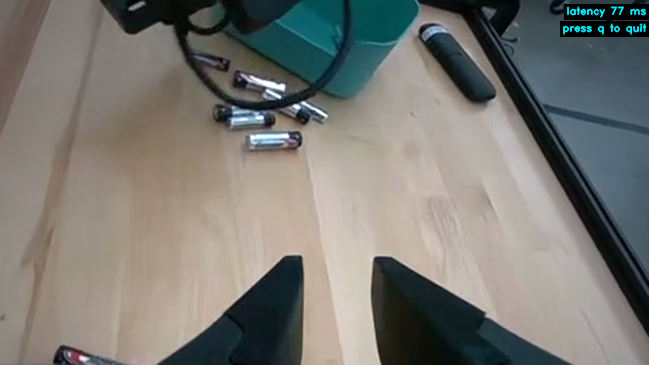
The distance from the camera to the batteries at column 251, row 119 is 41.0 centimeters.
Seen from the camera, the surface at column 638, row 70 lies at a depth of 325.9 centimeters.
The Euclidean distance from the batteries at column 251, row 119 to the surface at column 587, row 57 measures 326.7 centimeters.
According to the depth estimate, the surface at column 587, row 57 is 308.6 centimeters from the camera.
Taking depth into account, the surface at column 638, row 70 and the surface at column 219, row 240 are 372.2 centimeters apart.
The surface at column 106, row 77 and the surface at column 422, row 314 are 38.7 centimeters apart.
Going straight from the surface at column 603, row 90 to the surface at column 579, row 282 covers 285.4 centimeters.
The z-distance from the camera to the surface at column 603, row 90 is 285.4 centimeters.
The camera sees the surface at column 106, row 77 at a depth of 38.8 centimeters.
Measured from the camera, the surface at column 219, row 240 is 33.0 centimeters away.
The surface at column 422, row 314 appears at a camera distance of 7.6 centimeters.
